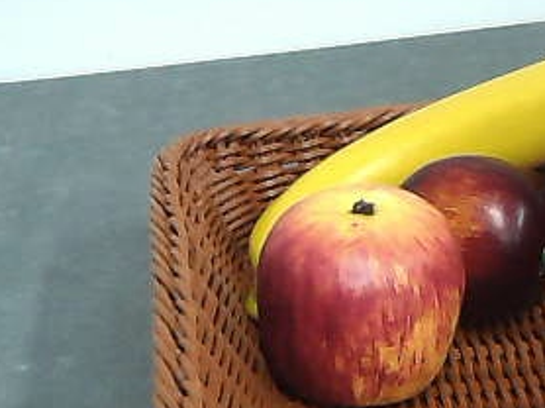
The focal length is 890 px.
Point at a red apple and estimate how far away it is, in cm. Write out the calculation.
Pixel: (359, 267)
Endpoints: (360, 187), (360, 405)
Apparent size = 405 − 187 = 218 px
Real size ≈ 7.3 cm
Distance from the camera = focal length × real size ÷ apparent size = 890 × 7.3 ÷ 218 = 29.8 cm
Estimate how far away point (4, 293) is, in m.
0.419
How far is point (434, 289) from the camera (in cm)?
27.8
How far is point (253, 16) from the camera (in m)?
0.683
